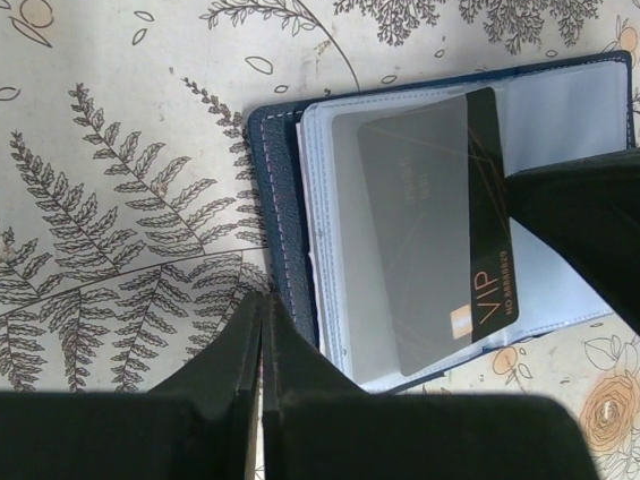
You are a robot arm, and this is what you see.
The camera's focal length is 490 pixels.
### What's the depth to point 420,318? A rough figure will do. Reply in plain English.
It's roughly 0.17 metres from the lens.

### Estimate how far from the lens point 561,67 is. A rough figure will do. Reply in plain English.
Around 0.19 metres.

### Need to know the nearer one: point 238,162 or point 468,380. Reply in plain English.
Point 238,162 is nearer.

### Which of the two, point 36,283 or point 491,387, is further from the camera? Reply in plain English.
It's point 491,387.

### how far is it point 561,67 to point 238,162
A rough figure will do. Reply in plain English.
Around 0.13 metres.

### How far does the camera sit from point 122,181? A rough figure will do. Reply in plain English.
Close to 0.13 metres.

### Q: distance between point 122,181 and point 36,283? A rough figure will do. Reply in plain English.
Roughly 0.04 metres in a straight line.

